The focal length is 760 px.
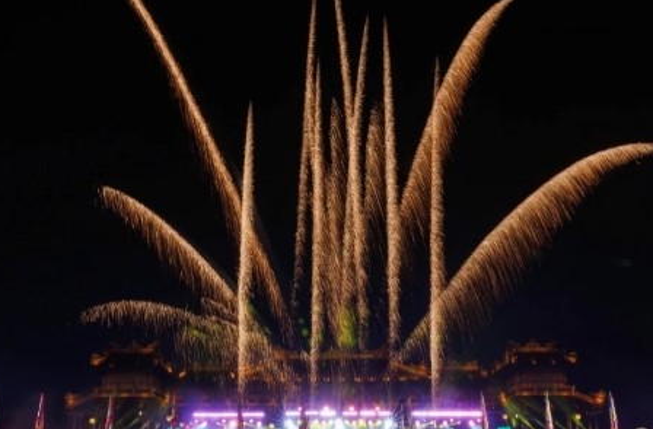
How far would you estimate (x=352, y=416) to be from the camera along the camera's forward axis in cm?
3651

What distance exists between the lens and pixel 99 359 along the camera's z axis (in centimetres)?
4743

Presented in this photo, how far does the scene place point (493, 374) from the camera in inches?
1959

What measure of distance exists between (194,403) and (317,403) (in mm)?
7182

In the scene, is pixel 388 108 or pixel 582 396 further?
pixel 582 396

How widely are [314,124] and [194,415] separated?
19808 millimetres

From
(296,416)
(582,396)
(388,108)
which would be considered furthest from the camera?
(582,396)

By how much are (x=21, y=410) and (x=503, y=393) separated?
1204 inches

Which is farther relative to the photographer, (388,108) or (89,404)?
(89,404)

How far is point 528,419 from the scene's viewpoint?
47.1m

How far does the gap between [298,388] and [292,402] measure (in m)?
2.58

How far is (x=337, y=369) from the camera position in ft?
140

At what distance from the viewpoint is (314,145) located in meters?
25.5

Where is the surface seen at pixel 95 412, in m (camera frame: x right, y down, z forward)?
(-14.41, 12.32, 46.84)

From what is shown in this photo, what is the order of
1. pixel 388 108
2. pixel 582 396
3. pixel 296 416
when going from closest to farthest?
1. pixel 388 108
2. pixel 296 416
3. pixel 582 396

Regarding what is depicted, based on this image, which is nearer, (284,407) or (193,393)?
(284,407)

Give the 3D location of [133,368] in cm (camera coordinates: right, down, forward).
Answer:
(-1210, 964, 4719)

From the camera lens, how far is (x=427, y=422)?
127ft

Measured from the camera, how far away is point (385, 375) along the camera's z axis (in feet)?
144

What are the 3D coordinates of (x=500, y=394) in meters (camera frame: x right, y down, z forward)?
(11.01, 11.40, 47.90)

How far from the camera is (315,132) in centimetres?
2542

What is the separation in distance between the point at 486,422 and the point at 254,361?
43.1ft

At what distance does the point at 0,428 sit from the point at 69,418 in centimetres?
408
